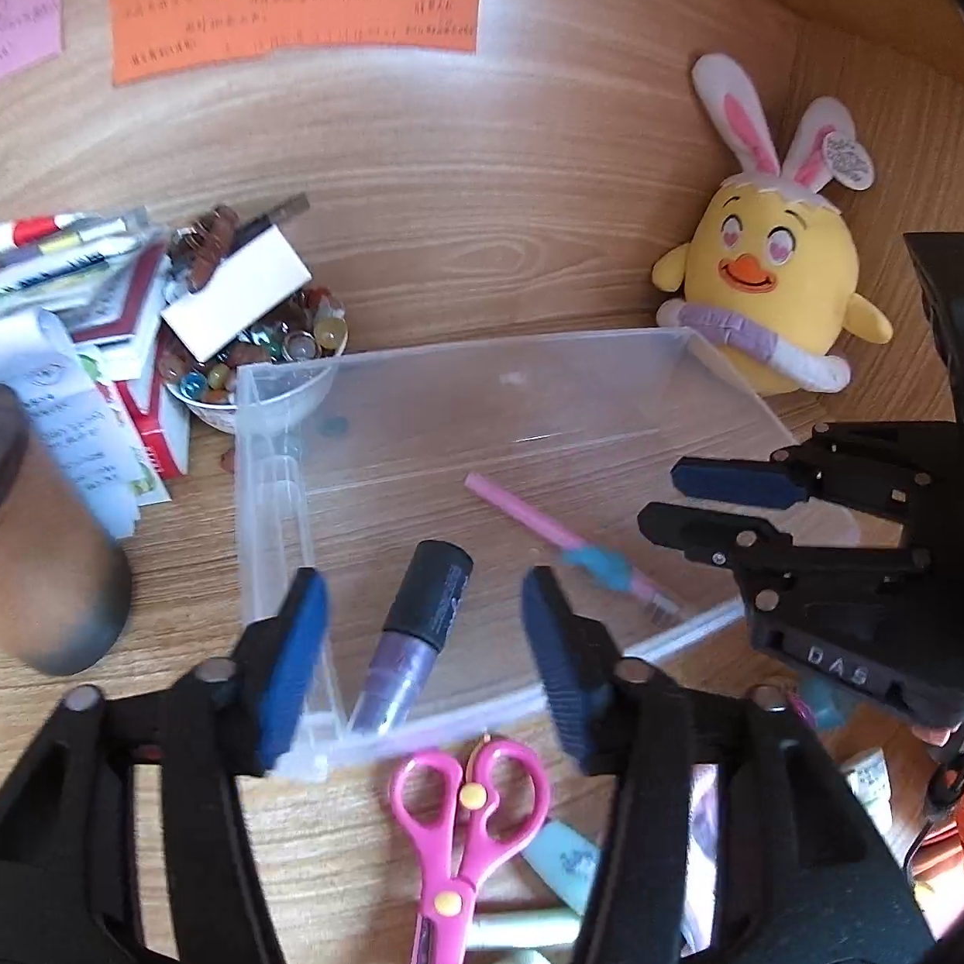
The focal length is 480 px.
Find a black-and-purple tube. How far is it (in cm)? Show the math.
Pixel: (419, 621)
Endpoints: (382, 629), (439, 653)
Size in pixels = √((439 - 382)² + (653 - 629)²) = 62 px
Real size ≈ 2.4 cm
Depth = focal length × real size / size in pixels = 480 × 2.4 / 62 = 18.6 cm
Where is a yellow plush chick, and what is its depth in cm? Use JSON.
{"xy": [768, 263], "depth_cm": 25.3}
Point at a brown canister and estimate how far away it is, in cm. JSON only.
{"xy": [45, 558], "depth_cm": 13.4}
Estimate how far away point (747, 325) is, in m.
0.263
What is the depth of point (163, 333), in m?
0.231
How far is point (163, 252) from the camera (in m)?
0.214
